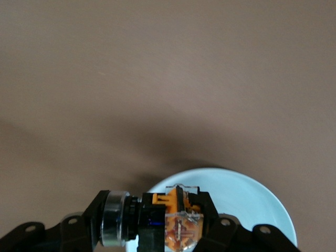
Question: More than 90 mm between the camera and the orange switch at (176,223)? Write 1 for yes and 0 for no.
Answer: 1

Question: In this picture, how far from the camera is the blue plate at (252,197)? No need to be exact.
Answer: 228 mm

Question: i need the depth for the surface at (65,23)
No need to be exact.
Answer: 221 mm

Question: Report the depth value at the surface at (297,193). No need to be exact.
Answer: 230 mm

